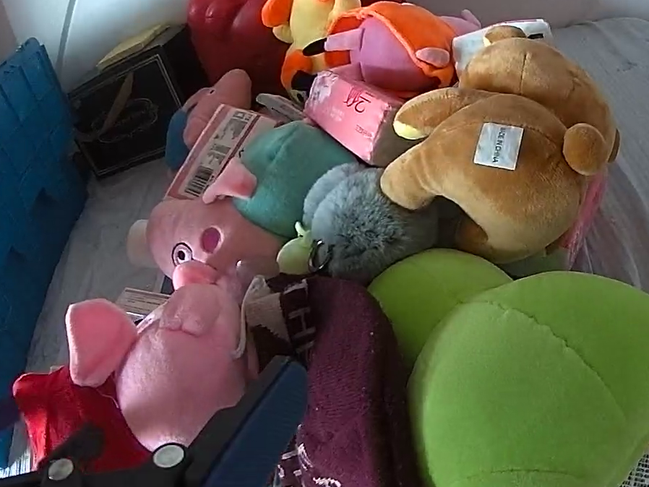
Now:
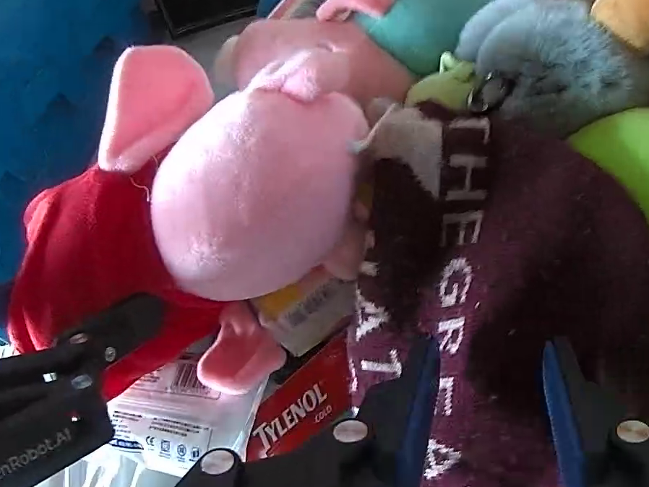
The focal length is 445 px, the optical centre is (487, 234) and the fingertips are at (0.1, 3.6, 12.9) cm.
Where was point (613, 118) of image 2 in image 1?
[402, 262]
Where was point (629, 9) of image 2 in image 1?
[398, 186]
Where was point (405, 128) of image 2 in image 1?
[258, 304]
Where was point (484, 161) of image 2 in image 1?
[309, 310]
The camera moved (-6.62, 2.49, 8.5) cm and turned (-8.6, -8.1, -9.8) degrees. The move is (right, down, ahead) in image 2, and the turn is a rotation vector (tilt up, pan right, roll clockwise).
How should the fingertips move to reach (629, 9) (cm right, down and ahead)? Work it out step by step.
In image 1: (398, 186)
Lens distortion: too large to triangulate
Estimated depth ~ 16.5 cm
Right of the camera ~ 6.0 cm
Down from the camera ~ -9.5 cm
From the fingertips = (right, down, depth) - fingertips = (6.0, -9.5, 16.5) - (0.1, 3.6, 12.9) = (5.9, -13.1, 3.6) cm
Between the fingers? no
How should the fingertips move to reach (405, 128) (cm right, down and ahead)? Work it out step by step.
In image 1: (258, 304)
Lens distortion: too large to triangulate
Estimated depth ~ 14.4 cm
Right of the camera = (x - centre x) * depth / focal length = (405 - 487) * 14.4 / 445 = -2.7 cm
Down from the camera = (y - centre y) * depth / focal length = (128 - 234) * 14.4 / 445 = -3.4 cm
From the fingertips = (right, down, depth) - fingertips = (-2.7, -3.4, 14.4) - (0.1, 3.6, 12.9) = (-2.8, -7.0, 1.5) cm
Between the fingers? no
